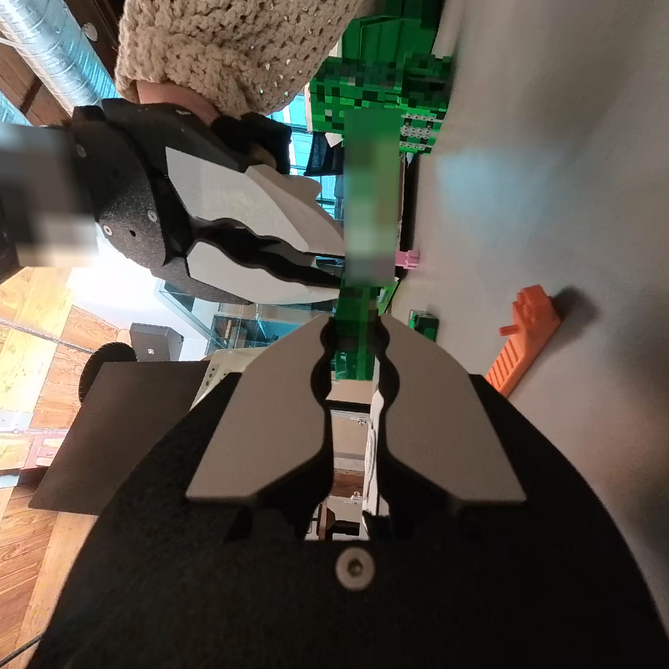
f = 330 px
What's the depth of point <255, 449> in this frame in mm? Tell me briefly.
Roughly 72 millimeters.

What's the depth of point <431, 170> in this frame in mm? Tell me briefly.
Roughly 379 millimeters.

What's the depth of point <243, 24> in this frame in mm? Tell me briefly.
Roughly 191 millimeters.

